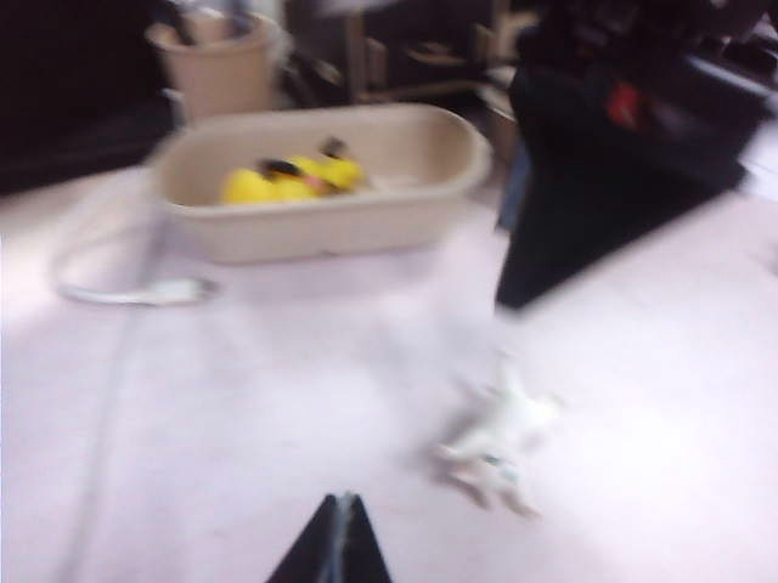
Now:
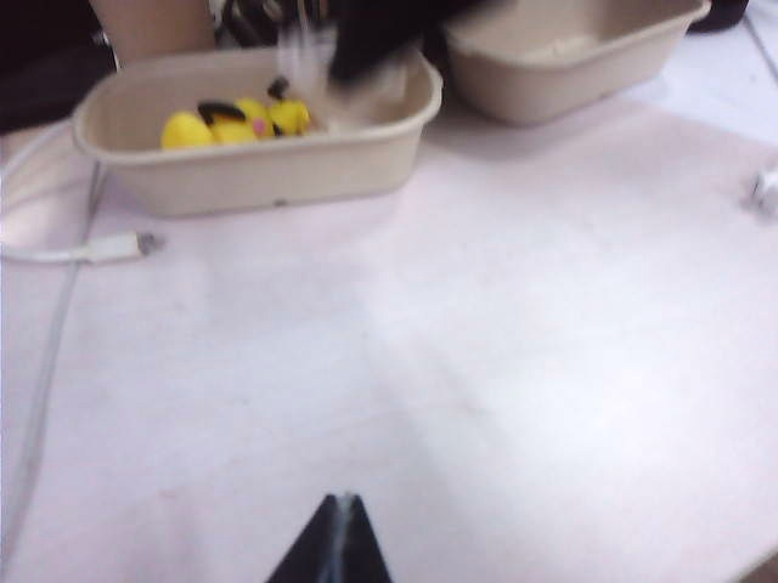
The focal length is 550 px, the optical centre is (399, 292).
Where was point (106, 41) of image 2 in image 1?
[174, 97]
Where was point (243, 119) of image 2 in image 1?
[301, 176]
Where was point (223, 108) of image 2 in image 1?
[282, 166]
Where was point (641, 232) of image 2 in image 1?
[679, 295]
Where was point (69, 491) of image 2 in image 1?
[123, 522]
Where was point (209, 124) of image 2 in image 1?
[270, 180]
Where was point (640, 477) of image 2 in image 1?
[678, 543]
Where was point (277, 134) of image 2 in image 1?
[332, 191]
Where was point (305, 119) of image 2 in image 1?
[358, 178]
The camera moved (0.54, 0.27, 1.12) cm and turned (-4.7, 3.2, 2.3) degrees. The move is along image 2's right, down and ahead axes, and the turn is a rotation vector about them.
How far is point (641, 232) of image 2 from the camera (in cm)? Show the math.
In image 1: (679, 295)
Lens distortion: small
Without the rotation = (679, 295) rotated by (4.7, -3.2, -2.3) degrees = (641, 240)
Parallax in y = 240 - 232 = 8 px, too small to triangulate
Depth: about 27.8 cm
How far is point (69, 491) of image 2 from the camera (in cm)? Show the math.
In image 1: (123, 522)
Lens distortion: small
Without the rotation = (123, 522) rotated by (4.7, -3.2, -2.3) degrees = (102, 488)
Parallax in x = 102 - 69 = 33 px
Pixels from centre = 102 - 399 = -297 px
Depth = (focal length * move right - pixels from centre * move ahead) / parallax = (550 * 0.54 - (-297) * 1.12) / 33 = (297 - (-332.64)) / 33 = 629.64 / 33 = 19.1 cm
